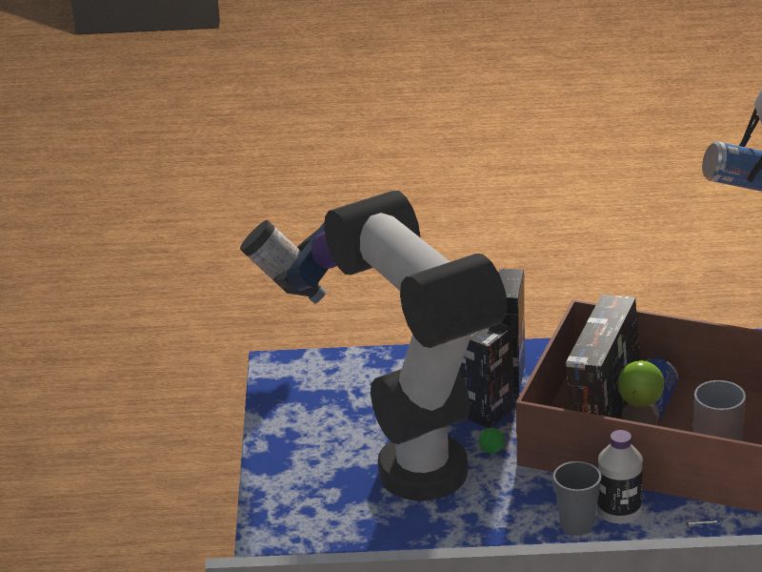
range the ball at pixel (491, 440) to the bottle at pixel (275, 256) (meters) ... 0.5
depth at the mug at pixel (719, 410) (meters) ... 3.2
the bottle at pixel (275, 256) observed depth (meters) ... 3.4
